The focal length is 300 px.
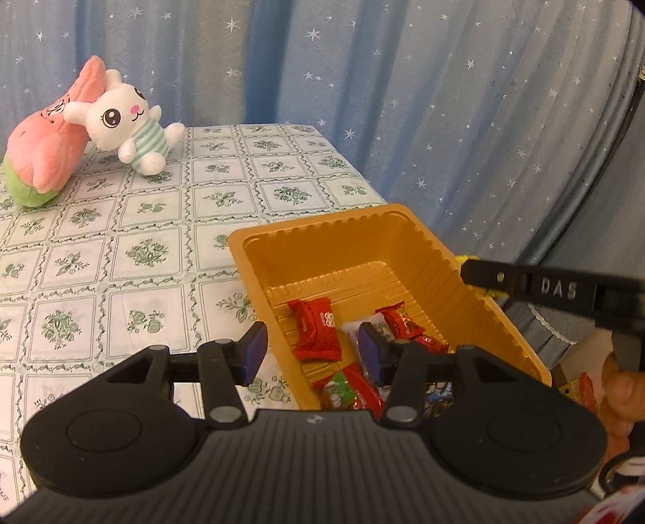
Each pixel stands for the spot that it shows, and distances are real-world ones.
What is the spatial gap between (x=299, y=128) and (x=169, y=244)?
0.418 m

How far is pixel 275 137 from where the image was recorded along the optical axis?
561mm

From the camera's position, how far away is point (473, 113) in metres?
0.617

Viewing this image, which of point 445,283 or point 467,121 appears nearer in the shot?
point 445,283

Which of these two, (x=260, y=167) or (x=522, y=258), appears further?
(x=522, y=258)

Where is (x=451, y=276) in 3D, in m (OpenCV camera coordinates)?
(0.140, 0.022, 0.285)

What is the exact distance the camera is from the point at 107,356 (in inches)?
8.23

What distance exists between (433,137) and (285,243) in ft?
2.005

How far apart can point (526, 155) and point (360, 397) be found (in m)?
0.991

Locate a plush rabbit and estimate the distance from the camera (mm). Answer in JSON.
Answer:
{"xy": [129, 125], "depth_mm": 337}

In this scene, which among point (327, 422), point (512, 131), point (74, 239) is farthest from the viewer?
point (512, 131)

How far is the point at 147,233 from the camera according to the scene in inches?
12.46

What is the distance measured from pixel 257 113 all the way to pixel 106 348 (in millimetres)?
598

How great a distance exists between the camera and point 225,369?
0.080 metres

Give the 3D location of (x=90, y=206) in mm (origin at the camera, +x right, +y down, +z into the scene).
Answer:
(-312, -69, 332)

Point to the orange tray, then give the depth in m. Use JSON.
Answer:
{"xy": [440, 258], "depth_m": 0.296}

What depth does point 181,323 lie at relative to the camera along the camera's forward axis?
0.251 meters

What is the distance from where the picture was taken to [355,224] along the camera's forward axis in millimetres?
315

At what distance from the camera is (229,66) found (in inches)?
19.21
